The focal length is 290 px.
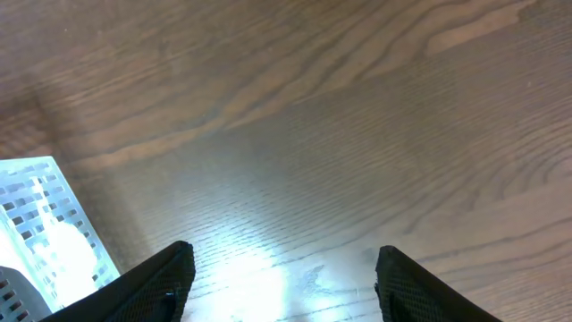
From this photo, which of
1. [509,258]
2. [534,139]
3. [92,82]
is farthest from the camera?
[509,258]

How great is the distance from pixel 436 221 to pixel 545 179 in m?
0.130

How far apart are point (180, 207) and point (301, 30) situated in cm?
22.5

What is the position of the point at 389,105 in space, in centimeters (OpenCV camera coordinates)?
(11.2, -5.7, 30.5)

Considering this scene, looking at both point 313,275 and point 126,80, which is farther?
point 313,275

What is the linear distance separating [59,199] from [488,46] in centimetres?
46.6

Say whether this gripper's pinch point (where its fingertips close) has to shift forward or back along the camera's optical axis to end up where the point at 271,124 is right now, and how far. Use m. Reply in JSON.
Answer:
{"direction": "forward", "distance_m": 0.210}

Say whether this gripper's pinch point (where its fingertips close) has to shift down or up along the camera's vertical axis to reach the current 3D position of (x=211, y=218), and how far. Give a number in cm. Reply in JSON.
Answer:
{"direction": "down", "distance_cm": 3.0}

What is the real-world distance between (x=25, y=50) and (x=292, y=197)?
30.9 centimetres

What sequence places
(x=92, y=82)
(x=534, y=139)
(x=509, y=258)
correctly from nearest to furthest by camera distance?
1. (x=92, y=82)
2. (x=534, y=139)
3. (x=509, y=258)

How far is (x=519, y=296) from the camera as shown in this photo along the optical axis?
34.3 cm

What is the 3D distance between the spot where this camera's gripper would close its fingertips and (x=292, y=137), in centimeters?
22.1

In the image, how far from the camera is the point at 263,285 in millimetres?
332

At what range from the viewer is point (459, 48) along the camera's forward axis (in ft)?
0.979

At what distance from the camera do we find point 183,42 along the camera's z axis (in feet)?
0.953

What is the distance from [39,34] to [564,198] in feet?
1.923

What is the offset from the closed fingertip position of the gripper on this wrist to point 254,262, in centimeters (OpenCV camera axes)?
(-3.3, 8.1, 23.3)

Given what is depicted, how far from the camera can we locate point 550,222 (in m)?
0.330

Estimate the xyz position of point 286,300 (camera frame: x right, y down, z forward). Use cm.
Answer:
(0.4, 16.3, 33.6)

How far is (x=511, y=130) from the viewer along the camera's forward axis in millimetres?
312

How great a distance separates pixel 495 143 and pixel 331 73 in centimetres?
19.7

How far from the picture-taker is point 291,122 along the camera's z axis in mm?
305

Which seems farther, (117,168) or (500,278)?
(500,278)

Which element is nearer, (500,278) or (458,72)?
(458,72)

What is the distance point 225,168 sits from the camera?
1.020 ft

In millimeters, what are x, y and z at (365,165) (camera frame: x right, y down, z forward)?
(89, 6, 314)

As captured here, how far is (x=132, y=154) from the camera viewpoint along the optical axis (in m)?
0.306
